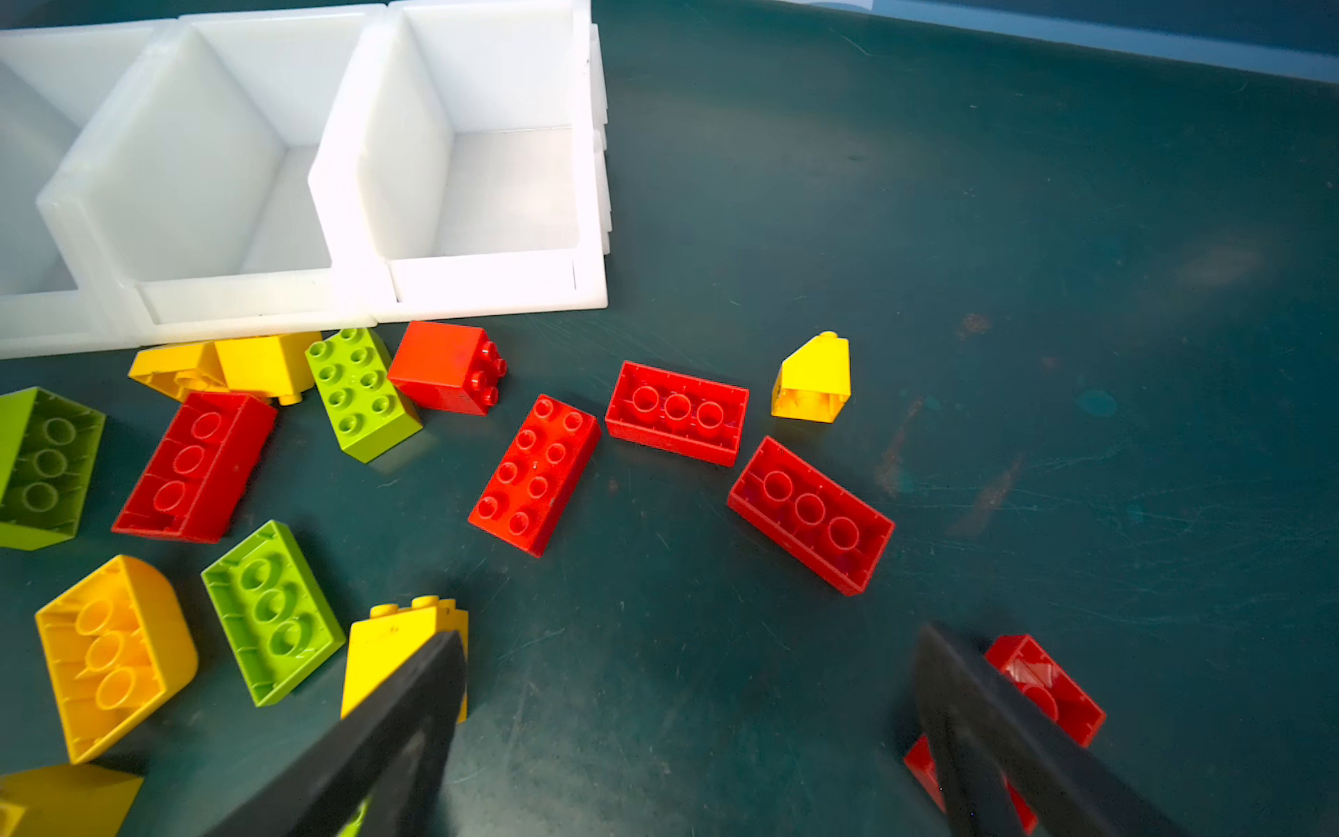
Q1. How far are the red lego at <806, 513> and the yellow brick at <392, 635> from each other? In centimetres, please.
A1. 17.2 cm

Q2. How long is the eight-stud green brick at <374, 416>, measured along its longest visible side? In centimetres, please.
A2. 6.7 cm

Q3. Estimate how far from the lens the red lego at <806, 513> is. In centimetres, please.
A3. 20.9 cm

